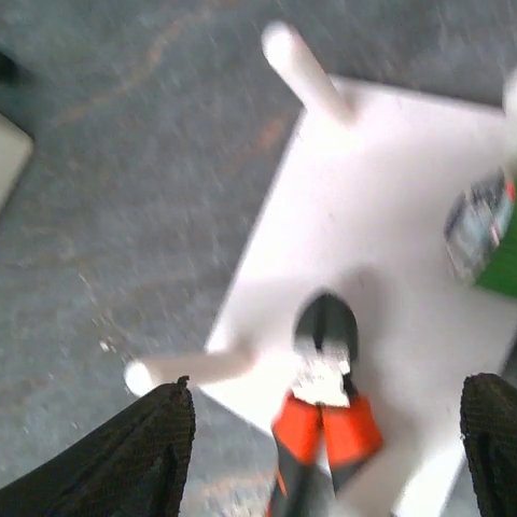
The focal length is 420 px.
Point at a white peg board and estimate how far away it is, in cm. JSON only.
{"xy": [362, 196], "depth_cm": 18.2}
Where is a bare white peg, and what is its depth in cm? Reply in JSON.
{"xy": [288, 53], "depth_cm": 13.7}
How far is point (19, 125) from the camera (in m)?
0.31
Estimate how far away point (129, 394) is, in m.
0.23
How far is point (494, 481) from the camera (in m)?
0.08
